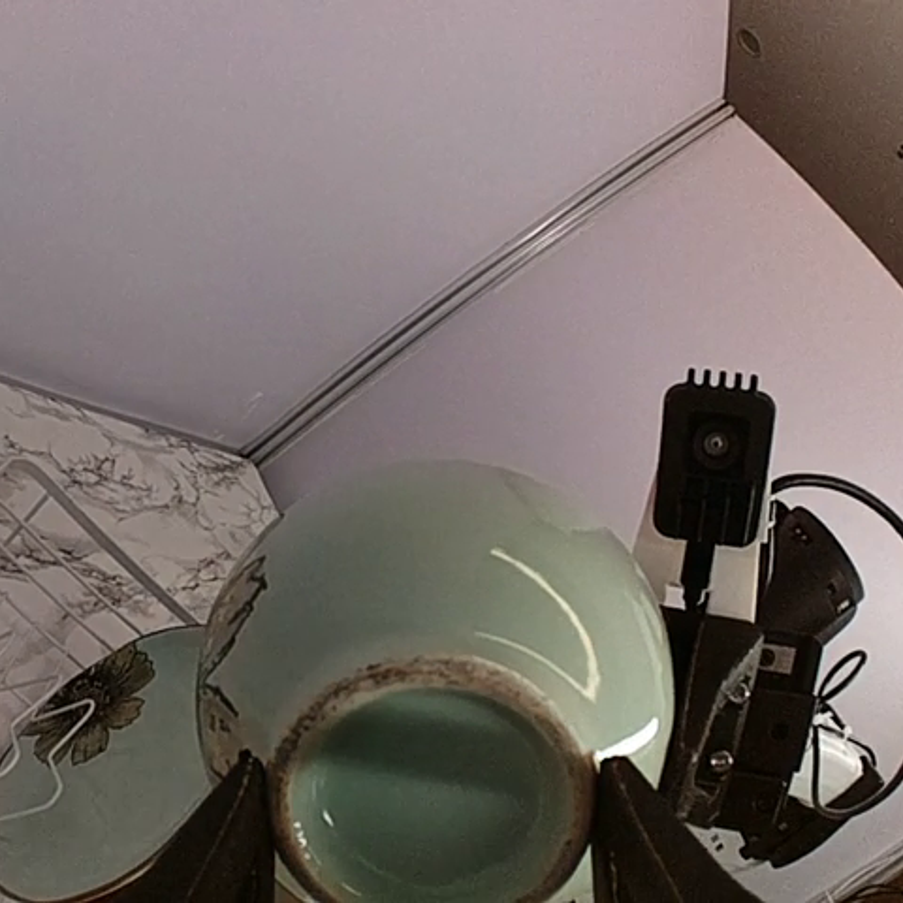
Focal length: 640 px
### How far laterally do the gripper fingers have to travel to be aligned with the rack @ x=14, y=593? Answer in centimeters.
left by 31.5 centimetres

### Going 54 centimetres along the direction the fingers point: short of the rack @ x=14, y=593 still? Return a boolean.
false

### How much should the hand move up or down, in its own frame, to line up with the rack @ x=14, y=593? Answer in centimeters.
down by 17.2 centimetres

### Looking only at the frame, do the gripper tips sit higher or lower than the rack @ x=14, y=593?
lower

